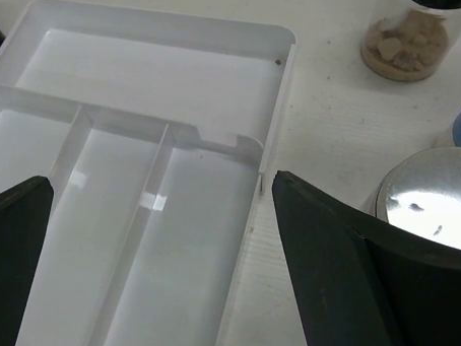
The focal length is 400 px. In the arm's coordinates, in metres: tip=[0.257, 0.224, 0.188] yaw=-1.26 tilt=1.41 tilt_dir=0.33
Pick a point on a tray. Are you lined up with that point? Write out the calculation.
Tray: at (152, 21)
Spot straight below the gripper: (211, 273)
Error right in the image ~ -0.039 m
Error up in the image ~ 0.228 m
Image right, in the arm's axes = (cos(yaw), sin(yaw)) = (cos(-1.26), sin(-1.26)) = (0.306, -0.952)
Image up, in the arm's axes = (-sin(yaw), cos(yaw)) = (0.952, 0.306)
Move = error right * image right + error up * image up = -0.039 * (0.306, -0.952) + 0.228 * (0.952, 0.306) = (0.205, 0.107) m
Target = tip + move = (0.257, 0.224) + (0.205, 0.107) = (0.462, 0.331) m
Distance to move = sqrt(0.205**2 + 0.107**2) = 0.231 m
Lined up (within 0.02 m)? 0.231 >= 0.02, so no
